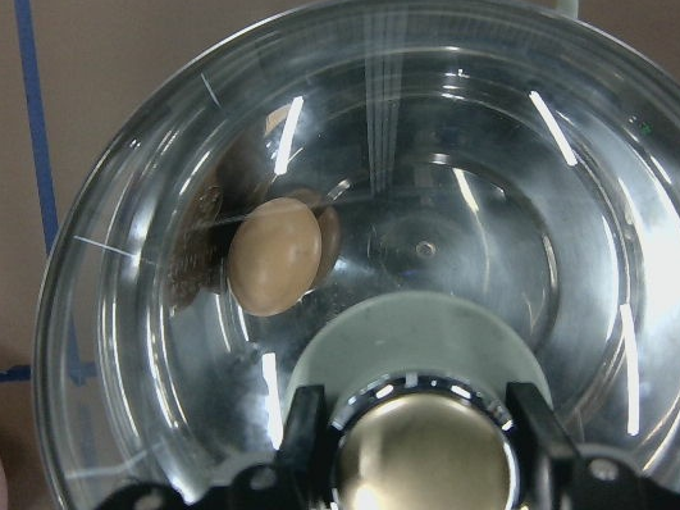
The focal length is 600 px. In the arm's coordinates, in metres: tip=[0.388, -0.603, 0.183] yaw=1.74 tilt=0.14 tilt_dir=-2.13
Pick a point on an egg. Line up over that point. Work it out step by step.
Egg: at (274, 254)
Where the gripper would land: (414, 417)
Error right in the image: about -0.066 m
Error up in the image: about 0.033 m
Image right, in the arm's axes = (cos(yaw), sin(yaw)) = (cos(1.74), sin(1.74)) = (-0.168, 0.986)
Image up, in the arm's axes = (-sin(yaw), cos(yaw)) = (-0.986, -0.168)
Move = error right * image right + error up * image up = -0.066 * (-0.168, 0.986) + 0.033 * (-0.986, -0.168) = (-0.021, -0.071) m
Goal = tip + move = (0.388, -0.603) + (-0.021, -0.071) = (0.367, -0.674) m
Length of the move = sqrt((-0.021)^2 + (-0.071)^2) = 0.074 m
Lined up before moving (within 0.02 m)? 0.074 >= 0.02, so no
